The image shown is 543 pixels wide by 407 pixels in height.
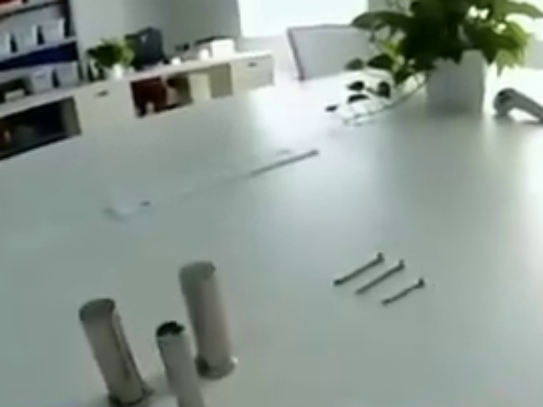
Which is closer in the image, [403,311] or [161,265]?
[403,311]

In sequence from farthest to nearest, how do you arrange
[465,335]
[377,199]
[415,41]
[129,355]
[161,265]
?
[415,41], [377,199], [161,265], [465,335], [129,355]

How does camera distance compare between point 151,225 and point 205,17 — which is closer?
point 151,225

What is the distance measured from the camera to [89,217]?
459 millimetres

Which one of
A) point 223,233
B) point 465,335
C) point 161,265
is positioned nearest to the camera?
point 465,335

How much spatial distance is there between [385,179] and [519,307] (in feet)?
0.834

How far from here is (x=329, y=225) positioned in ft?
1.280

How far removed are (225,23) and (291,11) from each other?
1.155 meters

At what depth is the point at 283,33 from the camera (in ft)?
12.937

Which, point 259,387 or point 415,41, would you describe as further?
point 415,41

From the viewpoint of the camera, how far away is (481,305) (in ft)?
0.851

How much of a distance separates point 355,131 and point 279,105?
32.5 centimetres

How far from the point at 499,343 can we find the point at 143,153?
2.027 feet

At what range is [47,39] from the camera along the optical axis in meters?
4.289

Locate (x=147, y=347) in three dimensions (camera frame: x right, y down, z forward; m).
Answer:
(-0.077, 0.091, 0.249)

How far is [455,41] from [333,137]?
0.322 m

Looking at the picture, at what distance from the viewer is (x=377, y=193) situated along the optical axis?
45.0 centimetres

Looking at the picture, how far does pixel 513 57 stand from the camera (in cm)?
73.7

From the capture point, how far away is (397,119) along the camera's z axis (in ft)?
2.501

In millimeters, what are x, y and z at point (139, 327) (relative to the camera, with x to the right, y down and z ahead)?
(-88, 84, 269)

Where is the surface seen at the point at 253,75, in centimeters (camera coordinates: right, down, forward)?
(-12.3, -103.5, 333.0)

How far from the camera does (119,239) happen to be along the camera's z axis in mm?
399

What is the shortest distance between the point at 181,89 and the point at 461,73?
3.386 metres
